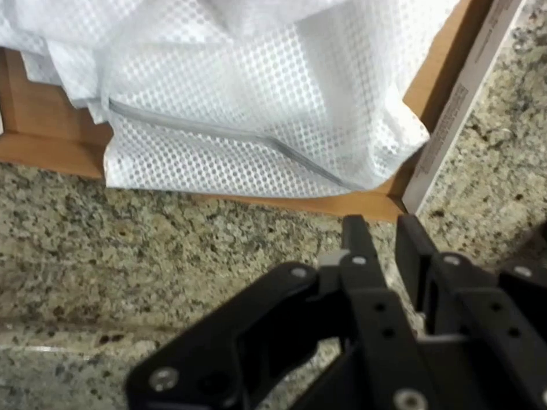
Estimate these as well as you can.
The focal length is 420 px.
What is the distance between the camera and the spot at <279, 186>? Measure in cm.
In this image, the depth of the spot at <279, 186> is roughly 37.0 cm.
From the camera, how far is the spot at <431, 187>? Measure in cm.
Relative to the camera, the spot at <431, 187> sits at a depth of 39.2 cm.
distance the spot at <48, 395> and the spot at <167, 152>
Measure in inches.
From the spot at <48, 395> to the spot at <167, 152> it is 11.4 in.
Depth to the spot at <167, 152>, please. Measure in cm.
From the viewpoint of this photo, the spot at <167, 152> is 35.7 cm away.
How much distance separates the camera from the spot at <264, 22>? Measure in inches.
From the lens, the spot at <264, 22> is about 10.7 in away.
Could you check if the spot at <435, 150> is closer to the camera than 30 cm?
No.
